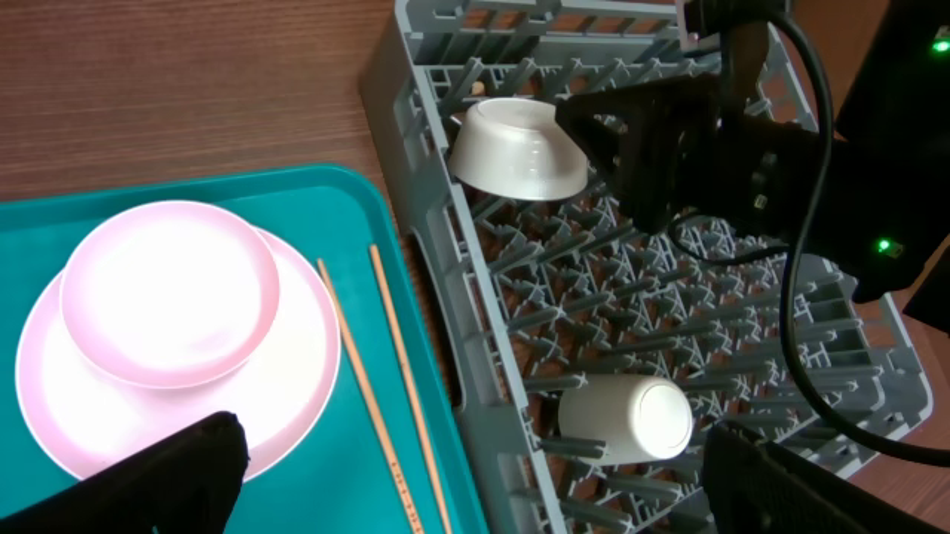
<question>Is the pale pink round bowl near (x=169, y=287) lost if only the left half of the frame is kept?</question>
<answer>No.</answer>
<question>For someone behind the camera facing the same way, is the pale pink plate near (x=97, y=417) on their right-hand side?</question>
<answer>No.</answer>
